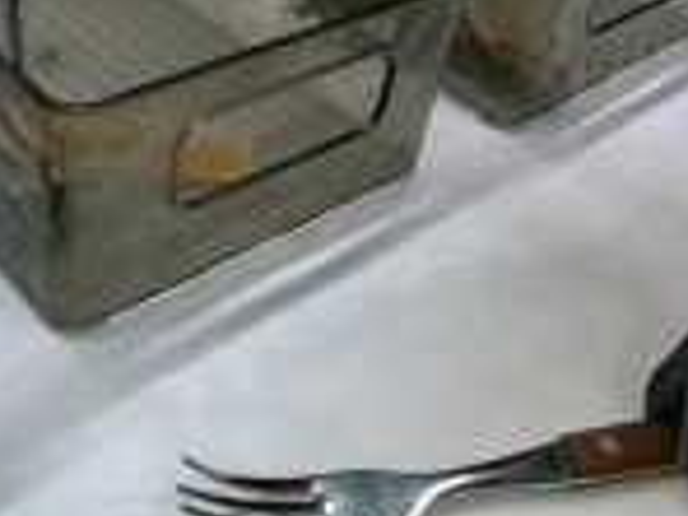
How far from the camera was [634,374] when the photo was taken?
305mm

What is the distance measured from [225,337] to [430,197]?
0.336ft

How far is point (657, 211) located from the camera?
1.217 ft

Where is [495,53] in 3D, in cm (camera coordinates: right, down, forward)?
(5.5, -7.6, 38.2)

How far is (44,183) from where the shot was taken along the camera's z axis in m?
0.245

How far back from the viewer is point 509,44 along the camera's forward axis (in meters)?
0.377

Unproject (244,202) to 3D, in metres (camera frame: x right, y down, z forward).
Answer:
(-0.030, -0.016, 0.296)

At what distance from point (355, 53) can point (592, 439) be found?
12.3cm

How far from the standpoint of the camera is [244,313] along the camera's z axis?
0.971ft

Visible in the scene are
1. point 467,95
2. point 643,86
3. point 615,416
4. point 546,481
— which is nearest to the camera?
point 546,481

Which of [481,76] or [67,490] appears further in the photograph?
[481,76]

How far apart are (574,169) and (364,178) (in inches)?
3.47

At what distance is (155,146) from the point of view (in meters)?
0.252

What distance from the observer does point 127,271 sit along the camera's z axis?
0.902ft

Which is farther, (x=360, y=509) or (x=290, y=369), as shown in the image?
(x=290, y=369)

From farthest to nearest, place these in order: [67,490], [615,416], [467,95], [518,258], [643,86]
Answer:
[643,86], [467,95], [518,258], [615,416], [67,490]

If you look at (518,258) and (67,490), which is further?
(518,258)

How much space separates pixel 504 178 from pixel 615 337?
79mm

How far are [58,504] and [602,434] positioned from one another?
0.459 ft

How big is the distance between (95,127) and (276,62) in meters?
0.056

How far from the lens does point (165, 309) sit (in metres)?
0.291

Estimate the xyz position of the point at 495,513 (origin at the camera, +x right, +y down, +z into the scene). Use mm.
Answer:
(37, 64, 258)

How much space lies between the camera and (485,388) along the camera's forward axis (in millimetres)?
291
